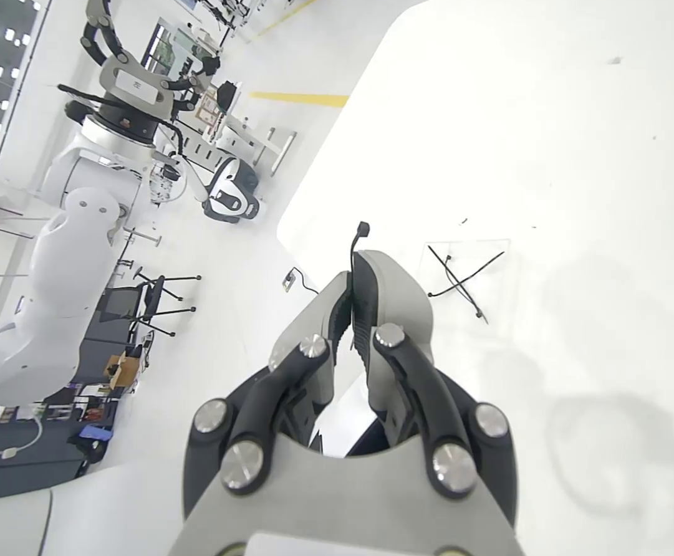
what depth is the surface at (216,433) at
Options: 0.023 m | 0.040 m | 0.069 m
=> 0.069 m
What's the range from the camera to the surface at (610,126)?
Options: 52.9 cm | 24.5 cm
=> 24.5 cm
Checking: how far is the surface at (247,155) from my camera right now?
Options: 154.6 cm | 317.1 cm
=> 317.1 cm
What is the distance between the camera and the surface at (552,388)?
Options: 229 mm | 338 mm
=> 229 mm
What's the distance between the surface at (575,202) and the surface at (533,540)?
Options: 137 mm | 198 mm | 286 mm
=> 286 mm
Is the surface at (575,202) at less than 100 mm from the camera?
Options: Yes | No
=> No
